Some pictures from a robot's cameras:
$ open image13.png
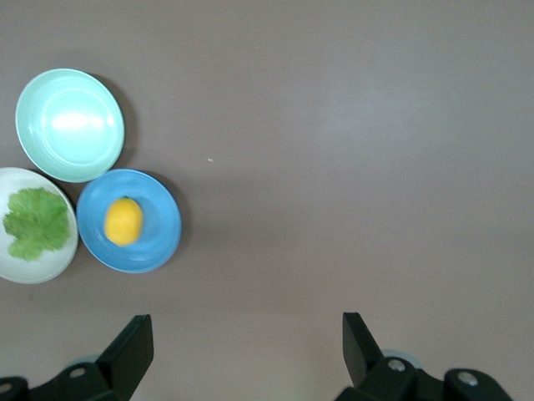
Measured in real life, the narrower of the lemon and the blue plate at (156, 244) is the lemon.
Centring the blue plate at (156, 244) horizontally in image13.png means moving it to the right.
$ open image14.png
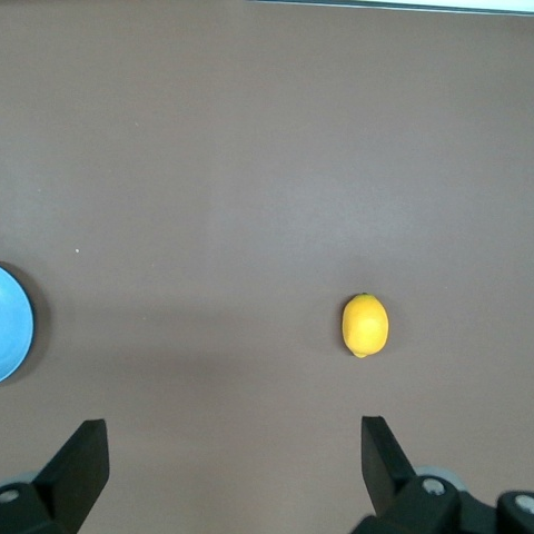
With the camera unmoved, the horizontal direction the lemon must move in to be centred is left.
